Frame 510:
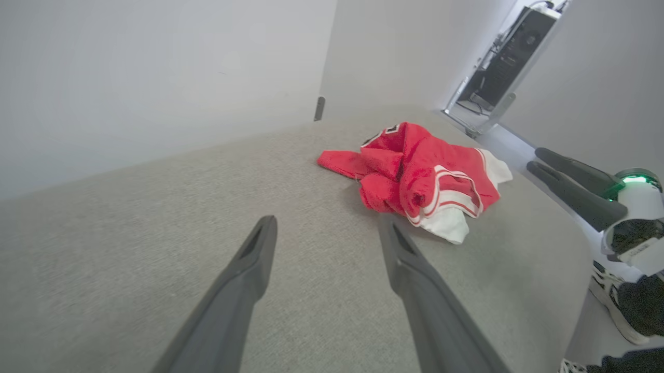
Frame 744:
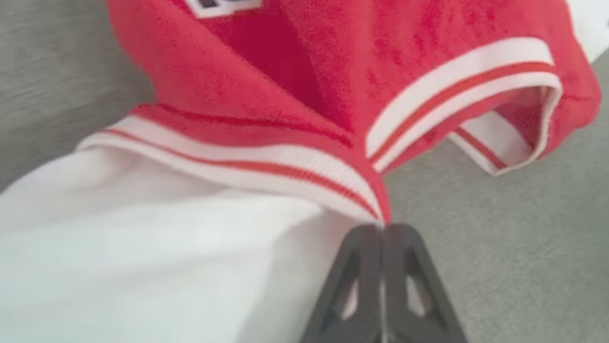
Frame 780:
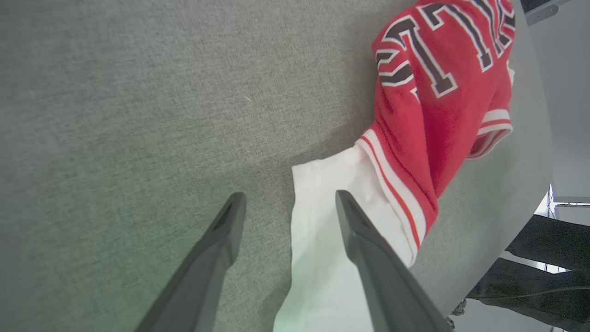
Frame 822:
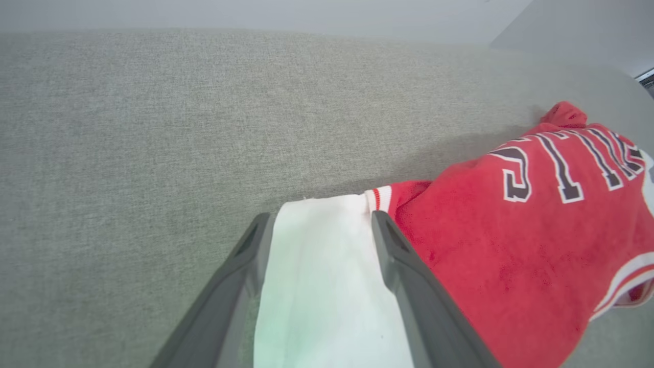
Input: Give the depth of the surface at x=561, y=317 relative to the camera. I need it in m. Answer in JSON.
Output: {"value_m": 0.151}
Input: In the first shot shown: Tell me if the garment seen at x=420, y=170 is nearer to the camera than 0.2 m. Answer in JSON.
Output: {"value": false}
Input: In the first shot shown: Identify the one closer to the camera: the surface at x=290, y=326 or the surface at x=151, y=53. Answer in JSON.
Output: {"value": "surface at x=290, y=326"}
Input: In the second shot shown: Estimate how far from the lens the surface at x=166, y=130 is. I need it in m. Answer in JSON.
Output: {"value_m": 0.145}
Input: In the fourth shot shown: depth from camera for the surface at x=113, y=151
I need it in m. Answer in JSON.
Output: {"value_m": 0.169}
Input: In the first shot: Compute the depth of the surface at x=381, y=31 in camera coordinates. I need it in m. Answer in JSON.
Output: {"value_m": 0.723}
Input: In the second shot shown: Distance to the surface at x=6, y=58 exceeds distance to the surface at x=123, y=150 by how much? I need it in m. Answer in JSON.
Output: {"value_m": 0.023}
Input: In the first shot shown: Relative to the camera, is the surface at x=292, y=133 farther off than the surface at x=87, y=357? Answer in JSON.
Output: {"value": true}
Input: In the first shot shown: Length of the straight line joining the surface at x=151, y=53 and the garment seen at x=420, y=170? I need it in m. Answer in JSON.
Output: {"value_m": 0.426}
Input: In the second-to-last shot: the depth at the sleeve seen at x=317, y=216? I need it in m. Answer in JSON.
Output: {"value_m": 0.155}
